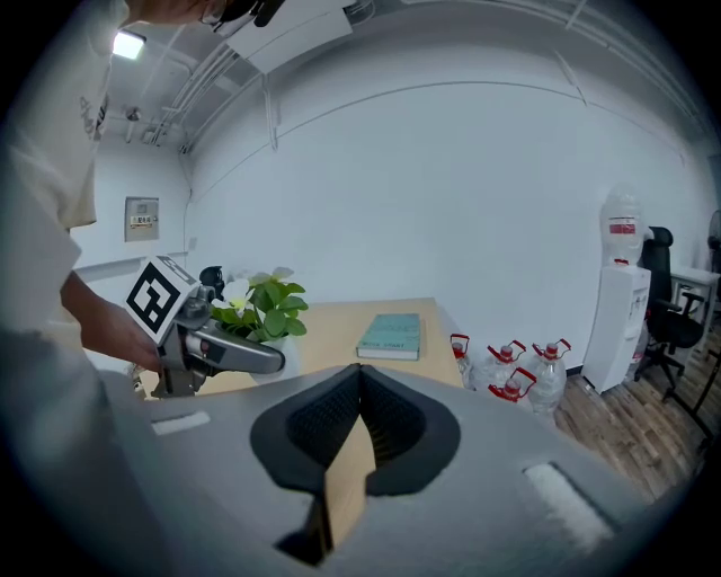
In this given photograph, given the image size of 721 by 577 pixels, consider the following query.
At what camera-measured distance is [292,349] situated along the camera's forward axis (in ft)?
0.57

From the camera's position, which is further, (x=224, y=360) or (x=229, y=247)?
(x=229, y=247)

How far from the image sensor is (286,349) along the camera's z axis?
16.9 cm

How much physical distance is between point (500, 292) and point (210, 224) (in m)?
2.65

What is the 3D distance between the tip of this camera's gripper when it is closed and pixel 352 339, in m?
0.47

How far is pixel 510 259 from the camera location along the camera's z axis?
0.74 m

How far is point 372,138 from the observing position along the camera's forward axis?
2.768 feet

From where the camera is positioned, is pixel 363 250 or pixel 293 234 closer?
pixel 363 250

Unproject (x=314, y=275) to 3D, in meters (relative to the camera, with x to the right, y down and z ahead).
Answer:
(-0.315, -0.066, 1.144)

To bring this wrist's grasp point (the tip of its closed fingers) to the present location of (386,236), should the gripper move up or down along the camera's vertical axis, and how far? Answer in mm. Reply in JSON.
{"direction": "up", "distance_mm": 331}

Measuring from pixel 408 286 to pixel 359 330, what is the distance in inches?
18.17

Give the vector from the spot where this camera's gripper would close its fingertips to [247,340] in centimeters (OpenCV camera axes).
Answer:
(-11.1, 0.5, 4.7)

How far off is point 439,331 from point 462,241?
56.1 cm

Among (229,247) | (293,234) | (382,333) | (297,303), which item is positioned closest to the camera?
(297,303)

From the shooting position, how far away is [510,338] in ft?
2.63

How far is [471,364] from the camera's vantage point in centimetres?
74.9

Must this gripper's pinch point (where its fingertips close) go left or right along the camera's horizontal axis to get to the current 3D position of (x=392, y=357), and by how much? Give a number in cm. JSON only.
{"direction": "right", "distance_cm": 8.9}

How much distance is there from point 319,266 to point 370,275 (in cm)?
35.5

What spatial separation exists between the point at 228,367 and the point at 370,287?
91.9 centimetres

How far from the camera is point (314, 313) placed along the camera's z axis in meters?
0.91

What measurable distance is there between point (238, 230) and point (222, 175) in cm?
71.8

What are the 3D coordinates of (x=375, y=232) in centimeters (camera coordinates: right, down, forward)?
(8.6, -30.2, 95.5)

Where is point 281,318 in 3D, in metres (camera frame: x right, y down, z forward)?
(-0.083, 0.035, 0.166)

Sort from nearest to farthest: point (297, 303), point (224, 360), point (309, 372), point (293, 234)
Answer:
1. point (224, 360)
2. point (297, 303)
3. point (309, 372)
4. point (293, 234)

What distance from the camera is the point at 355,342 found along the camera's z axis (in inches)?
21.30

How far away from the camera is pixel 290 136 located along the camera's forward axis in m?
1.01
